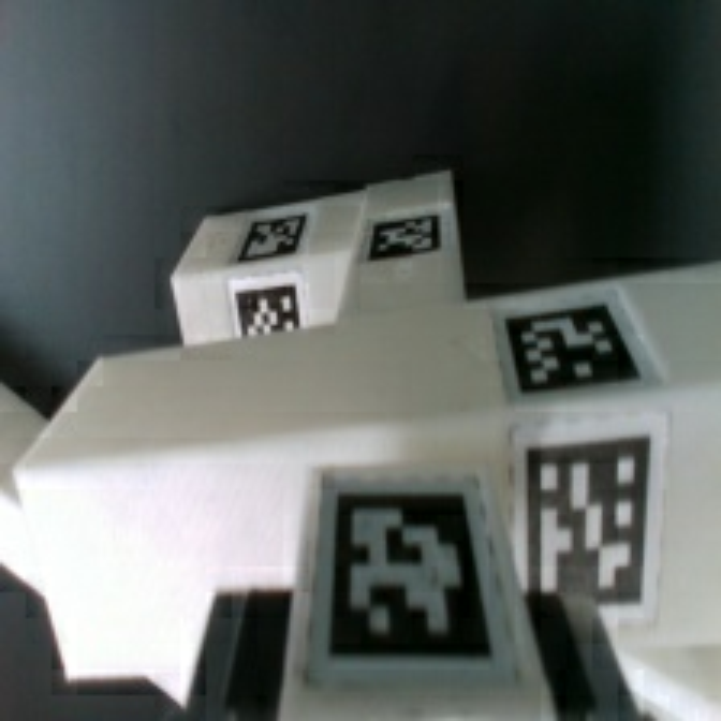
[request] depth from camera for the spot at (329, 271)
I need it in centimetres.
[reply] Somewhere near 18.7 cm.
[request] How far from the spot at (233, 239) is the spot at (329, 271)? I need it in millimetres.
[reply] I get 47 mm.
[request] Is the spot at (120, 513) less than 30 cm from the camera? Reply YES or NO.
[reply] YES
